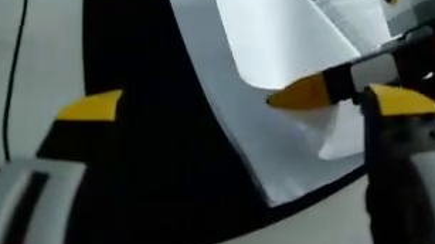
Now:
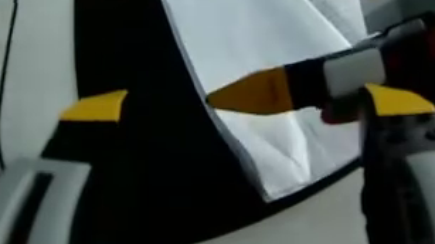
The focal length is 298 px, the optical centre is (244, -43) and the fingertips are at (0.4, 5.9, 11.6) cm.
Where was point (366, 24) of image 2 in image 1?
[389, 29]
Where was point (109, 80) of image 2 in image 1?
[114, 80]
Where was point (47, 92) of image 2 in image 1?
[55, 92]
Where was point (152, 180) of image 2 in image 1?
[156, 183]
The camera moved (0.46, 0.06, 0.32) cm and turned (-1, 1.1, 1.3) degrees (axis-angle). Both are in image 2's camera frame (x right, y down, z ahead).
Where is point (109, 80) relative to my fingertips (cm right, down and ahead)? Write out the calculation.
In image 1: (114, 80)
Lens distortion: too large to triangulate
Estimated depth ≈ 24.2 cm
Right of the camera ≈ -12.6 cm
Down from the camera ≈ 11.5 cm
From the fingertips = (right, down, depth) − fingertips = (-12.6, 11.5, 24.2) − (0.4, 5.9, 11.6) = (-13.0, 5.6, 12.6) cm
Between the fingers? no
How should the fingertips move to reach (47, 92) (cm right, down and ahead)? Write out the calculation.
In image 1: (55, 92)
Lens distortion: too large to triangulate
Estimated depth ≈ 20.8 cm
Right of the camera ≈ -18.0 cm
Down from the camera ≈ 12.4 cm
From the fingertips = (right, down, depth) − fingertips = (-18.0, 12.4, 20.8) − (0.4, 5.9, 11.6) = (-18.4, 6.5, 9.2) cm
Between the fingers? no
